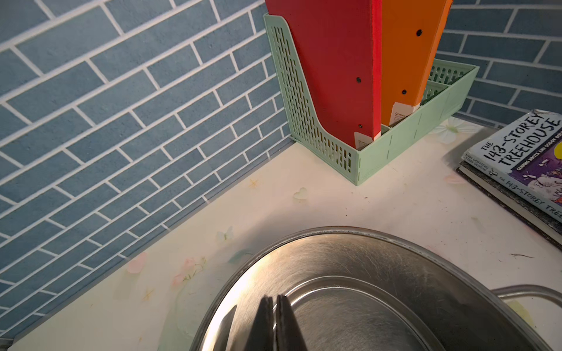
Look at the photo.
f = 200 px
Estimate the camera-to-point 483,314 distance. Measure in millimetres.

139

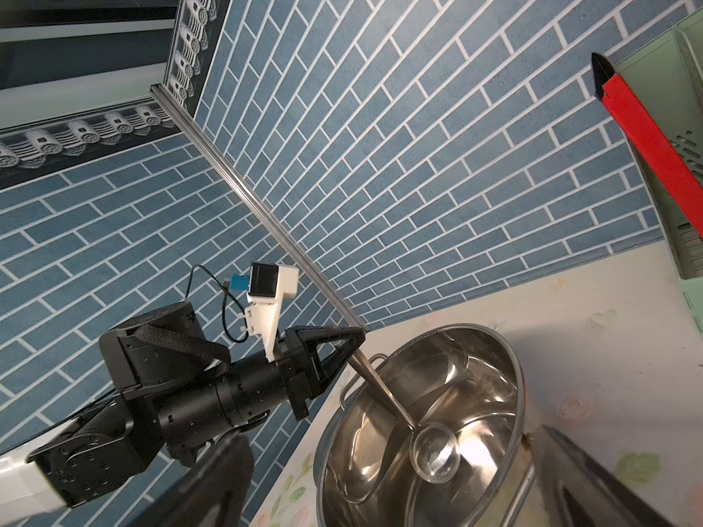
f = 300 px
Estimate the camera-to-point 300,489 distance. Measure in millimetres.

661

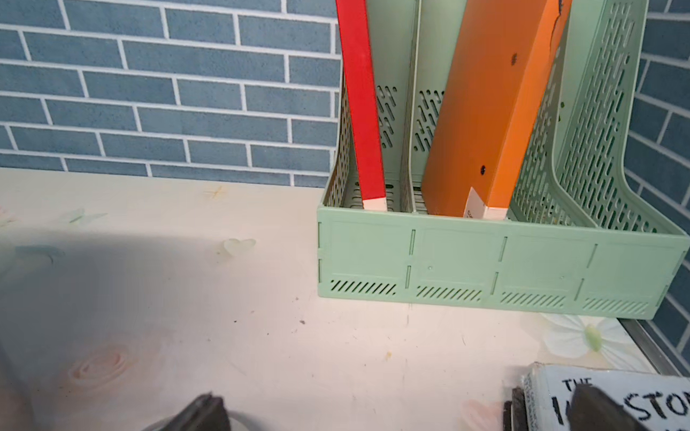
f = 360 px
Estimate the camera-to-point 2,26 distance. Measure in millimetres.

544

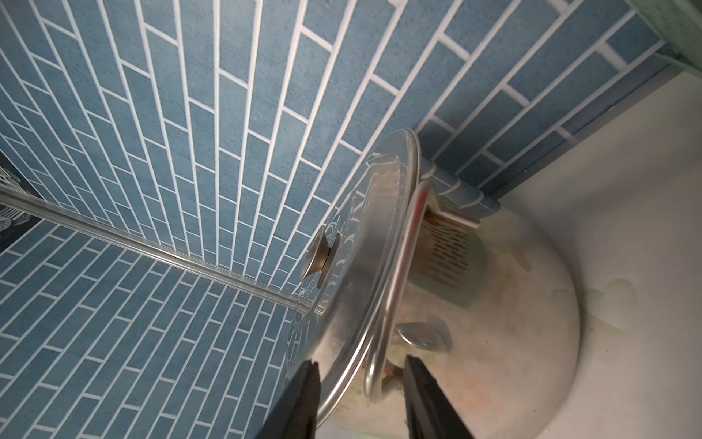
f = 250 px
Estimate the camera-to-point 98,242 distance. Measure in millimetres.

685

